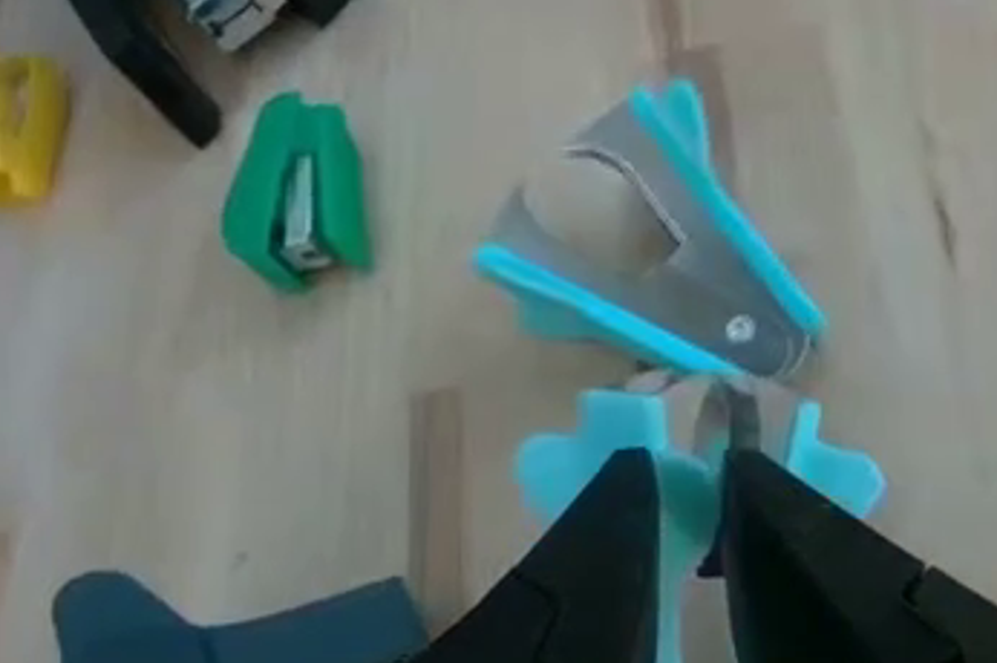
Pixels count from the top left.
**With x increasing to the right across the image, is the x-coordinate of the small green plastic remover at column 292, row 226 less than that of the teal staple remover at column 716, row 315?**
yes

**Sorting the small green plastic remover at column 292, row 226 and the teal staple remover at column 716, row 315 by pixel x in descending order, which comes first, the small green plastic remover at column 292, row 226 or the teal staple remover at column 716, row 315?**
the teal staple remover

